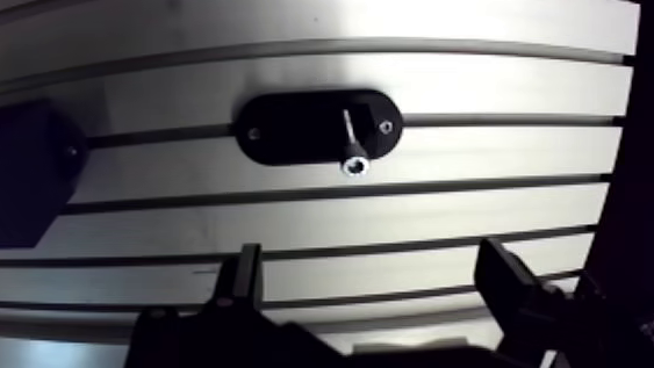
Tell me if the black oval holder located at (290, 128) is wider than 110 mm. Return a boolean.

false

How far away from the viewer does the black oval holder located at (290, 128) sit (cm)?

26.7

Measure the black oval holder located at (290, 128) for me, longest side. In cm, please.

10.5

